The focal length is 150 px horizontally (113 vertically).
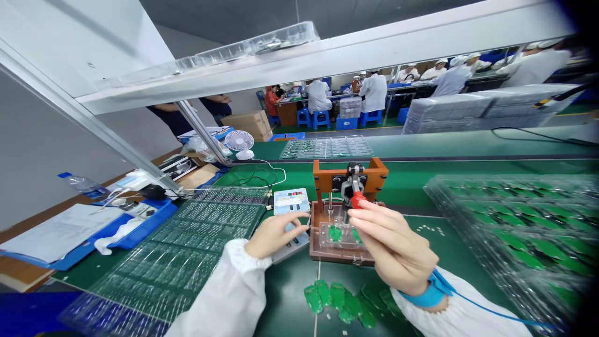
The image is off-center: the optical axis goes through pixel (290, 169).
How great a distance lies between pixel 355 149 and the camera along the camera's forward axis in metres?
0.828

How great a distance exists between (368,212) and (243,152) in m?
0.903

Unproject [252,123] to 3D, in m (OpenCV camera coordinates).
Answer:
(-0.512, -0.806, 1.957)

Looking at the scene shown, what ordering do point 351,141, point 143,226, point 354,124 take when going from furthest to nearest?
point 354,124, point 351,141, point 143,226

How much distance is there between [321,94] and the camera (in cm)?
296.9

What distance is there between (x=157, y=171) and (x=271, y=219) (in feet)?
1.879

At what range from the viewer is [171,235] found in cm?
48.5

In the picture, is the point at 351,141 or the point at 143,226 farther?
the point at 351,141

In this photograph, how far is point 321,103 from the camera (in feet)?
10.061

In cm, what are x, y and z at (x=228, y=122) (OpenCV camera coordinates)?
(-88.6, -86.2, 208.9)

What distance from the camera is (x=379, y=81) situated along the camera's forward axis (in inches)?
99.26

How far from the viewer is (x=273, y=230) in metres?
0.285

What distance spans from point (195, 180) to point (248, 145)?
15.60 inches

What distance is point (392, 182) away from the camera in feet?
1.927

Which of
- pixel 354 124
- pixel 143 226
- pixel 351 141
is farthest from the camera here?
pixel 354 124

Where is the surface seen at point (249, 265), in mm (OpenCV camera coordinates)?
(-68, 213, 241)

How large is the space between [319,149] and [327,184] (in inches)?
25.49

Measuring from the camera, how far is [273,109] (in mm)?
3967

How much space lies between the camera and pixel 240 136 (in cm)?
80.8

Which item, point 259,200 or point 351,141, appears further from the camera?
point 351,141

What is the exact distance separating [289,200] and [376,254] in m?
0.356

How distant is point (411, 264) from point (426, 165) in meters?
0.683
